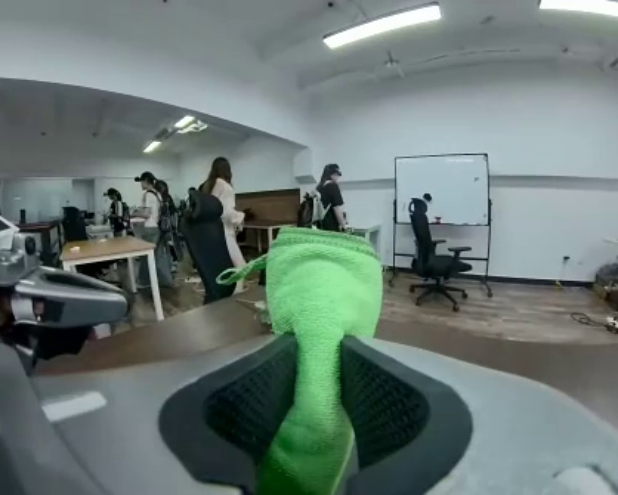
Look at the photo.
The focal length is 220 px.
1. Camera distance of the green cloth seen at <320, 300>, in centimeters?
approx. 10.8 cm
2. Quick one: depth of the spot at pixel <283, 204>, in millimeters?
approx. 4385 mm
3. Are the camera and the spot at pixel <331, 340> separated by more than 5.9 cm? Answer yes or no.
yes
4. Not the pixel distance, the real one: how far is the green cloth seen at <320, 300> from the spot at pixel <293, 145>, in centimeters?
approx. 377.5 cm
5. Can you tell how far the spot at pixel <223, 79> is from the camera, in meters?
approx. 2.110 m
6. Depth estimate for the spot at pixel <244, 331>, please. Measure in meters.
approx. 0.531 m
